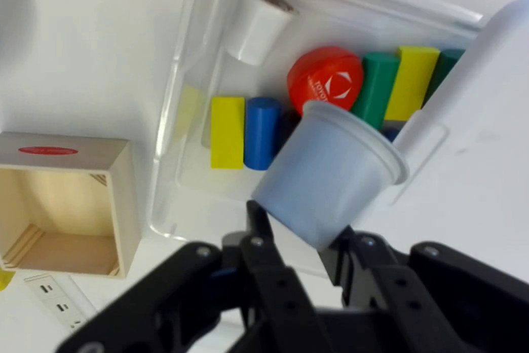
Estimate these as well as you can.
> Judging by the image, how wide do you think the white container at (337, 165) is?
4.8 centimetres.
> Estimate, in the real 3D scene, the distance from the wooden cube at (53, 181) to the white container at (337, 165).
34.9 centimetres.
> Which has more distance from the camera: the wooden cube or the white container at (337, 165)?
The wooden cube.
